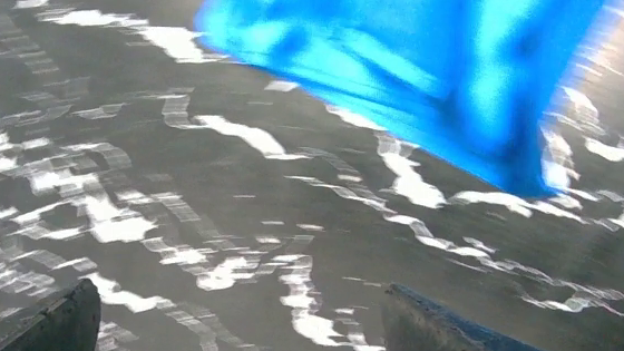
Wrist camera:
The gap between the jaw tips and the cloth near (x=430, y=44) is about 16.6 cm.
